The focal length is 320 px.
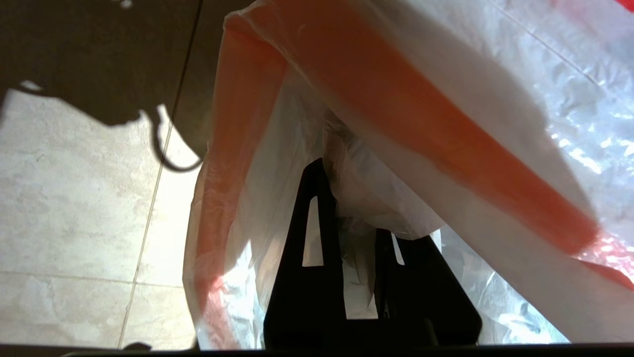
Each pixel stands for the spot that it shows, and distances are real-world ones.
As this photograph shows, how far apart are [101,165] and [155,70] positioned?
11.6 centimetres

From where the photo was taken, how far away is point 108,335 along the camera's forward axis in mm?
424

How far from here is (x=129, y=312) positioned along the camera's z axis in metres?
0.42

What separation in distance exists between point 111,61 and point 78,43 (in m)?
0.03

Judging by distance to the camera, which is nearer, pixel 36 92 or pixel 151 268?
pixel 36 92

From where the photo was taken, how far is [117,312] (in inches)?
16.29

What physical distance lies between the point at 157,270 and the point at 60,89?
0.23 metres

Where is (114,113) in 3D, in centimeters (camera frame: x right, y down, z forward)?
(-20.2, -6.8, 32.2)

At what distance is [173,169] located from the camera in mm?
362

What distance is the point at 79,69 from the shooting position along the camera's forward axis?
29.8cm

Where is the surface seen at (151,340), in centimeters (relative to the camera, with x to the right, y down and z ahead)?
(-23.0, 22.0, 44.7)

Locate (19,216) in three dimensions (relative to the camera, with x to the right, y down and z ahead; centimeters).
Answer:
(-30.8, 3.5, 33.3)

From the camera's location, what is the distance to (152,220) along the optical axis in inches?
14.88

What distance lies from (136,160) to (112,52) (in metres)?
0.11

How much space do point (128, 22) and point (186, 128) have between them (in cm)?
10.8

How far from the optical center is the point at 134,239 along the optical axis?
15.01 inches

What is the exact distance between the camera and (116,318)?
1.367 ft

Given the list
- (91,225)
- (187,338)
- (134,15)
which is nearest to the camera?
(134,15)

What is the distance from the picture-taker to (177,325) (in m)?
0.45

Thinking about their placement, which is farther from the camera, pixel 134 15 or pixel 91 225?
pixel 91 225

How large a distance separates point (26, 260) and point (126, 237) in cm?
10.0

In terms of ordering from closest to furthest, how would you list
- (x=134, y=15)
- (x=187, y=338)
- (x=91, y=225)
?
(x=134, y=15), (x=91, y=225), (x=187, y=338)
